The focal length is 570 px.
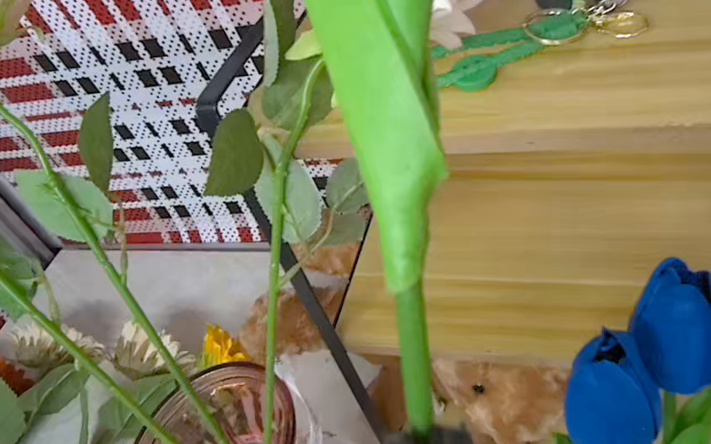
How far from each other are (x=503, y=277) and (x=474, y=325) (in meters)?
0.041

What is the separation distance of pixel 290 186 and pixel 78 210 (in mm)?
129

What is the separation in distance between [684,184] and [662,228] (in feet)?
0.147

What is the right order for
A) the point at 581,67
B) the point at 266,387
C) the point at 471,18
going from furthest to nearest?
the point at 266,387
the point at 471,18
the point at 581,67

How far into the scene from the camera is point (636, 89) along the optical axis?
0.746 feet

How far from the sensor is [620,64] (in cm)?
24.1

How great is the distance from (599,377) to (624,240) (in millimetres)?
227

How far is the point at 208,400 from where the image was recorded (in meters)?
0.381

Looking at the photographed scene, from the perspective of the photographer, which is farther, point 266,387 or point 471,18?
point 266,387

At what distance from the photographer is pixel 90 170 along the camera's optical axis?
0.346m

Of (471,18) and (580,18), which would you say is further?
(471,18)

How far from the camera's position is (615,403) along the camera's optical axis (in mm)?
188

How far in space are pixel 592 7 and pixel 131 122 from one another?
575 millimetres

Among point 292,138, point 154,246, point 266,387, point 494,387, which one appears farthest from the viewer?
point 154,246

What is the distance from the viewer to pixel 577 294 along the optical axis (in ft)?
1.213

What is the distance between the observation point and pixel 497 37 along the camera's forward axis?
10.65 inches

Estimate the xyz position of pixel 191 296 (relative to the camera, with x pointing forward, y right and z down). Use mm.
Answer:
(744, -196, 81)

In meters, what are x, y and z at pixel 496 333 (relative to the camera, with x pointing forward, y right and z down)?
(0.373, 0.095, 0.066)

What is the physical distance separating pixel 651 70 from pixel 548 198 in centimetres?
20.2

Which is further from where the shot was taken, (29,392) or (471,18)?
(29,392)

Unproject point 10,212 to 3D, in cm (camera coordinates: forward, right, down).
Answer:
(86.5, -47.6, -1.9)

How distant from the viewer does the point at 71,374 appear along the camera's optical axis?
0.696 metres

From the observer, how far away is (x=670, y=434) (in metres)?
0.225
